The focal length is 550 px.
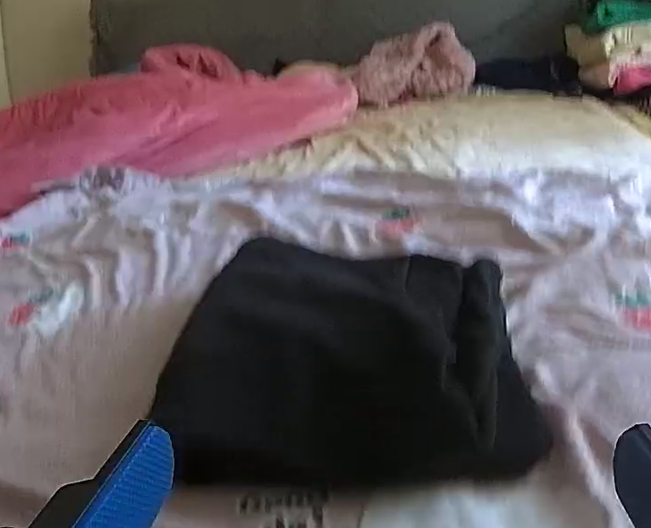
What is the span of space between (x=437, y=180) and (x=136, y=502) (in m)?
0.653

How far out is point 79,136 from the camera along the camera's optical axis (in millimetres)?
980

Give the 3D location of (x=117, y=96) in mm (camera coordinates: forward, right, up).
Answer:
(1163, -486, 384)

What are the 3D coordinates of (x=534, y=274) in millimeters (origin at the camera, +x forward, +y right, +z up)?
(441, 176, -9)

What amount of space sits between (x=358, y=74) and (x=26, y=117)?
1.035m

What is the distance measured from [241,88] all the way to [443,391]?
3.711 ft

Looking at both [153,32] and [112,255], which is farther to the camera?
[153,32]

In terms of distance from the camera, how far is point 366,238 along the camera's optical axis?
56.2 cm

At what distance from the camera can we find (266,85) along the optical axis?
1.260m

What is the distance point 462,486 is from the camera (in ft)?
0.791

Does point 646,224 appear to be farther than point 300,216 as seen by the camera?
No

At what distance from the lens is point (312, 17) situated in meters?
2.050

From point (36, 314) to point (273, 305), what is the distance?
0.297 meters

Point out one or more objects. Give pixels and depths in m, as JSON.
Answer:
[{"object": "headboard", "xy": [336, 4], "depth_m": 2.018}]

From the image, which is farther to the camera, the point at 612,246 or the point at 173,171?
the point at 173,171

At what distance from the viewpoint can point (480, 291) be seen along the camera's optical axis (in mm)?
340

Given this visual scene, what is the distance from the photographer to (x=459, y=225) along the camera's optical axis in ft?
1.807

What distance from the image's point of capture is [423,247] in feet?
1.695
